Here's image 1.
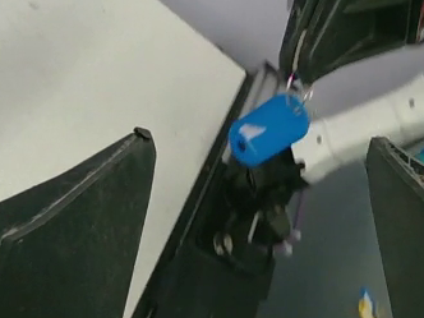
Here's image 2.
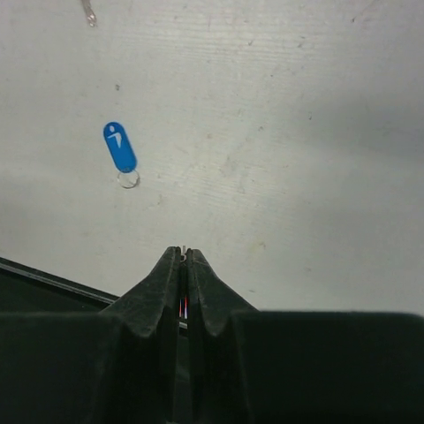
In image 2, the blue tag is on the left.
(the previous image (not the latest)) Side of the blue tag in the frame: right.
